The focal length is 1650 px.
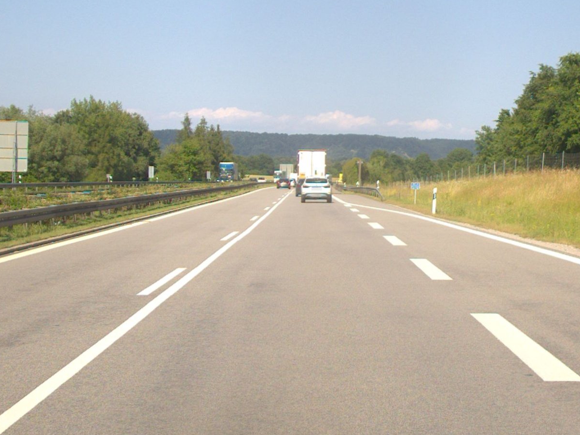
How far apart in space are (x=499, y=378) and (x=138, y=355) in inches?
127

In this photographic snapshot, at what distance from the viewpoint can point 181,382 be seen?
1214 cm

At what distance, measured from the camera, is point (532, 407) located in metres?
10.9

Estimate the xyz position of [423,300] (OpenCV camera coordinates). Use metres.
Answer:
(1.60, 0.99, 19.88)

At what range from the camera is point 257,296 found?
66.5 ft

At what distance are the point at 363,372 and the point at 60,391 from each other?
2.42m

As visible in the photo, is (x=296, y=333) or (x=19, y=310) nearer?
(x=296, y=333)

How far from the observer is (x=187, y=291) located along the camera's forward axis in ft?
69.2

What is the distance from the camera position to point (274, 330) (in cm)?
1608

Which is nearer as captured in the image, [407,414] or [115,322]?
[407,414]

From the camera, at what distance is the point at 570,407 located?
10.9 m

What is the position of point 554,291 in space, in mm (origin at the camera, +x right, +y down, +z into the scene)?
(3484, 959, 21678)

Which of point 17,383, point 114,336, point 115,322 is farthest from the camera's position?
point 115,322

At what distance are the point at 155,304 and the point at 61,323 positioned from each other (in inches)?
94.6

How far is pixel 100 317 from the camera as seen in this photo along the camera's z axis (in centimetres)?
1772

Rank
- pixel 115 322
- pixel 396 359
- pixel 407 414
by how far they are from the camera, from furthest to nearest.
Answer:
1. pixel 115 322
2. pixel 396 359
3. pixel 407 414

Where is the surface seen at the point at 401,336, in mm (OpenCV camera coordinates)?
(1056, 1118, 15577)

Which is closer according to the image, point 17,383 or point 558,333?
point 17,383

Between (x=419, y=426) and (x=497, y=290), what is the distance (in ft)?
38.5

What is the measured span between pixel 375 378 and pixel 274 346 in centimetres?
241

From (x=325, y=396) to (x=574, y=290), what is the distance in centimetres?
1115

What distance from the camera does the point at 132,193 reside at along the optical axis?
188 feet

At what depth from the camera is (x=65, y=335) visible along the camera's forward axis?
1562 cm
